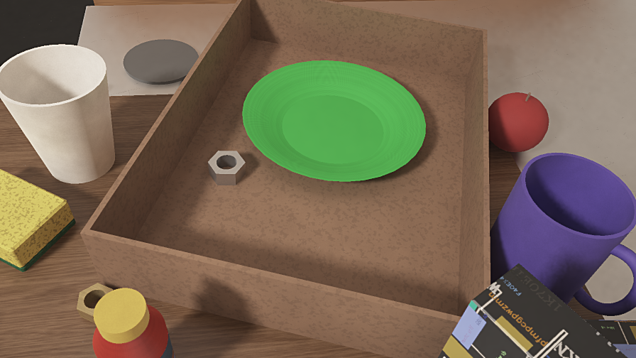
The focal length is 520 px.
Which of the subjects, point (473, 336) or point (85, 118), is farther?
point (85, 118)

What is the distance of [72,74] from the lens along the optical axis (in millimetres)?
496

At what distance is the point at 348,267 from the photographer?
463 mm

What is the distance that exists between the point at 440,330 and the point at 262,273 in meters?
0.13

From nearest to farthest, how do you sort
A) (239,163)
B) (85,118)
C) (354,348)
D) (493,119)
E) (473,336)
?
(473,336), (354,348), (85,118), (239,163), (493,119)

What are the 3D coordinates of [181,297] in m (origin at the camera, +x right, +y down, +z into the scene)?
(-0.110, 0.096, 0.417)

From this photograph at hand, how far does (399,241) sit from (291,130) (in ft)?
0.58

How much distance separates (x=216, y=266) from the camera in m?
0.37

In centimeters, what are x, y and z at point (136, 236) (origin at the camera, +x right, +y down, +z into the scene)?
(-16.4, 5.2, 46.7)

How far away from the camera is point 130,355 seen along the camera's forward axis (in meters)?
0.32

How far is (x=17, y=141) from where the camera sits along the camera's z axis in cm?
53.9

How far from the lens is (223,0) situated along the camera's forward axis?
0.86 metres

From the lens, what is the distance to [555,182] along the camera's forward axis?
1.468ft

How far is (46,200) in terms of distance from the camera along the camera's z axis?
0.45m

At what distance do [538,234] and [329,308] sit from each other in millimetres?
166

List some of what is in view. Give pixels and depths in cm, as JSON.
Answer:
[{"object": "cup", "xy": [67, 123], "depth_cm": 44.2}, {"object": "nut", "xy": [226, 161], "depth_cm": 52.9}, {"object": "plate", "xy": [333, 121], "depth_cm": 59.0}, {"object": "coaster", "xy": [160, 61], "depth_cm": 64.6}]

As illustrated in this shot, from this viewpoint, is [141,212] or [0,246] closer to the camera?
[0,246]

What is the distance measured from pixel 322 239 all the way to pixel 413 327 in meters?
0.14
